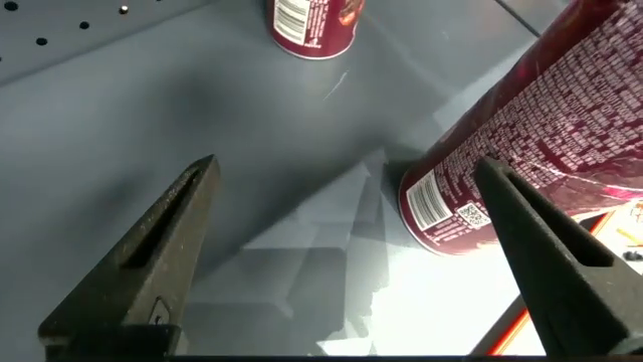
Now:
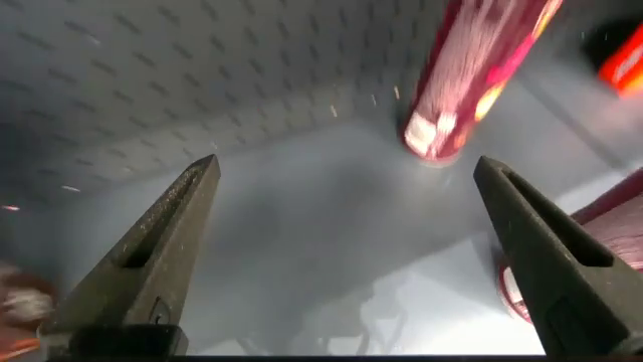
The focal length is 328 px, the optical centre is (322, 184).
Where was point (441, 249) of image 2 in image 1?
[338, 178]
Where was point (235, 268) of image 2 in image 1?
[11, 276]
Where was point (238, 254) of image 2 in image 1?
[15, 251]
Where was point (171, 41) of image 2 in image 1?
out of view
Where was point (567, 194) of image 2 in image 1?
[485, 79]
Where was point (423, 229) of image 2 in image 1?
[311, 155]
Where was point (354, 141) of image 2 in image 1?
[198, 41]
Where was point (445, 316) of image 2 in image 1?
[350, 268]
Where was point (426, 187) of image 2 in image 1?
[310, 95]
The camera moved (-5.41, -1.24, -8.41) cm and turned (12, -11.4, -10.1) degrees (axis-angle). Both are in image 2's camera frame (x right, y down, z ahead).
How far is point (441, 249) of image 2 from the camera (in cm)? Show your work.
Same point in image 1: (338, 178)
Lens distortion: small
Without the rotation = (338, 178) rotated by (-12, 11.4, 10.1) degrees = (400, 257)
Disparity in x = 400 - 441 = -41 px
Pixels from centre = 400 - 322 = 78 px
Depth = (focal length · move right - pixels from centre · move ahead) / disparity = (328 · (-5.41) - 78 · (-8.41)) / (-41) = (-1774.48 - (-655.98)) / (-41) = -1118.5 / (-41) = 27.3 cm
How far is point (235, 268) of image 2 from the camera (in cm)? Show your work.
Same point in image 1: (11, 276)
Lens distortion: small
Without the rotation = (11, 276) rotated by (-12, 11.4, 10.1) degrees = (88, 287)
Disparity in x = 88 - 235 = -147 px
Pixels from centre = 88 - 322 = -234 px
Depth = (focal length · move right - pixels from centre · move ahead) / disparity = (328 · (-5.41) - (-234) · (-8.41)) / (-147) = (-1774.48 - 1967.94) / (-147) = -3742.42 / (-147) = 25.5 cm
